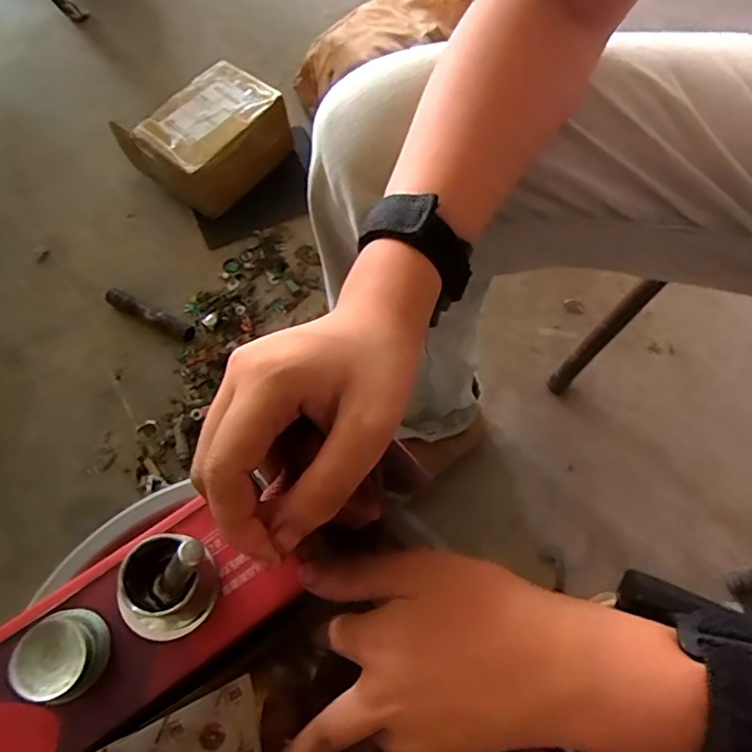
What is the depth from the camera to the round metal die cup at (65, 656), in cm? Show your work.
Edge pixels: (9, 657), (110, 657)
Physical size across the line of sight ≈ 4.6 cm
Size in the image = 110 - 9 = 101 px
Focal length ≈ 570 px
Depth = focal length × physical size / size in the image = 570 × 4.6 / 101 = 26.0 cm
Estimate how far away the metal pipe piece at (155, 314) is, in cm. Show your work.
Edge pixels: (105, 293), (194, 336)
Physical size across the line of sight ≈ 15.0 cm
Size in the image = √((194 - 105)² + (336 - 293)²) = 99 px
Depth = focal length × physical size / size in the image = 570 × 15.0 / 99 = 86.4 cm
